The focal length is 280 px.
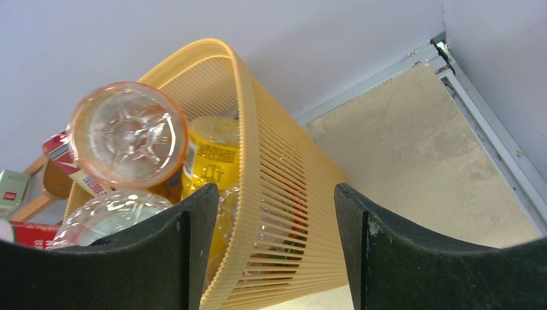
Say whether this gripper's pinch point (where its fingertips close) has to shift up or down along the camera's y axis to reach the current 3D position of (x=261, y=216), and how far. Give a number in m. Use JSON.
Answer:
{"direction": "down", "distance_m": 0.023}

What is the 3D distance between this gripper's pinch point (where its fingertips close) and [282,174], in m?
0.07

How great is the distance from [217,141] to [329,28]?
10.87 inches

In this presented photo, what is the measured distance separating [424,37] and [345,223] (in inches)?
18.11

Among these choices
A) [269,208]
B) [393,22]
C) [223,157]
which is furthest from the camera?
[393,22]

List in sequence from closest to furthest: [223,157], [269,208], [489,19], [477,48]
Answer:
[269,208] → [223,157] → [489,19] → [477,48]

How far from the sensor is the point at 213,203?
13.9cm

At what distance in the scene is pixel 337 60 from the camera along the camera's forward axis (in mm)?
466

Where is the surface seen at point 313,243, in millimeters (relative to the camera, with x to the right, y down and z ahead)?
(32, 76, 250)

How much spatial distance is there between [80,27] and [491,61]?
51.9 cm

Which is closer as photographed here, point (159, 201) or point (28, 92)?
point (159, 201)

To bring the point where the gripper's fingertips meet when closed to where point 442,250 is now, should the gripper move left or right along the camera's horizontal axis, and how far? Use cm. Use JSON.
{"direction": "right", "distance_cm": 3.6}

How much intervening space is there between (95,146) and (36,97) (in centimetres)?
37.1

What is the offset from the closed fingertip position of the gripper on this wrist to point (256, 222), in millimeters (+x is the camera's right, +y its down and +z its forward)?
(-12, 23, 20)

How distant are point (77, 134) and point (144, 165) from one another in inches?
1.49

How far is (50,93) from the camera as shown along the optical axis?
405 millimetres

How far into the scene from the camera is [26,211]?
15.21 inches

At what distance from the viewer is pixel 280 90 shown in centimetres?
49.7

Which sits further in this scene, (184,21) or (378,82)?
(378,82)

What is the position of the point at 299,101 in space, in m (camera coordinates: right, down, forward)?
(0.040, -0.109, 0.530)

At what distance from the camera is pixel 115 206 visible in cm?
14.8

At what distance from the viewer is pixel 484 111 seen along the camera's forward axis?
1.348 feet

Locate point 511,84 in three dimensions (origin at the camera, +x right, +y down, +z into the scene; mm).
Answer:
(282, -90, 333)

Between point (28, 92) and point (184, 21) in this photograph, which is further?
point (28, 92)

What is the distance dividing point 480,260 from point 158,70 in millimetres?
309

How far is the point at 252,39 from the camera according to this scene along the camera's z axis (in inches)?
15.75

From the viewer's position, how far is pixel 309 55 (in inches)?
17.52
